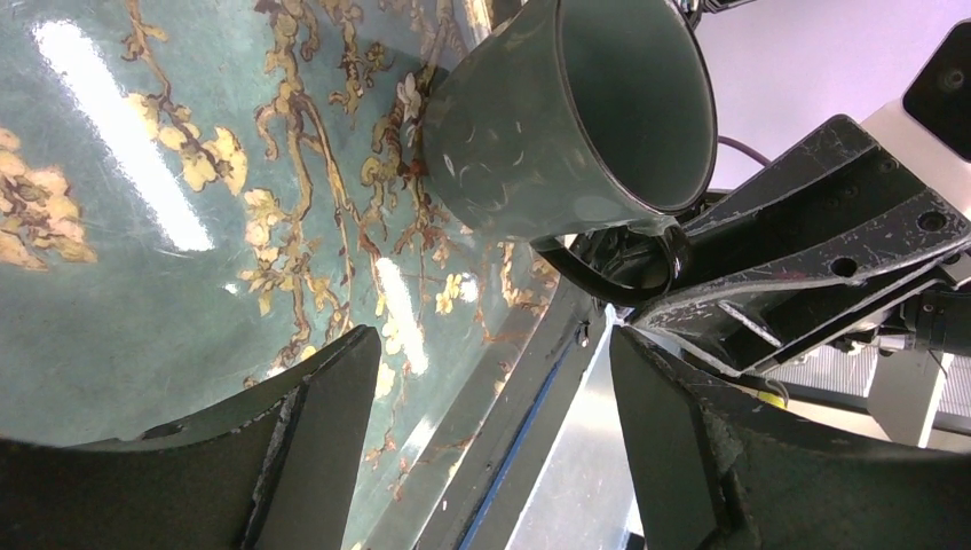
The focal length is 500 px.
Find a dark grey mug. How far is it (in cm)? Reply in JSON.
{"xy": [568, 142], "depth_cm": 14.9}
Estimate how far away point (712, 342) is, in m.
0.215
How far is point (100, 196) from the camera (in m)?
0.115
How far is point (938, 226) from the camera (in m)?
0.174
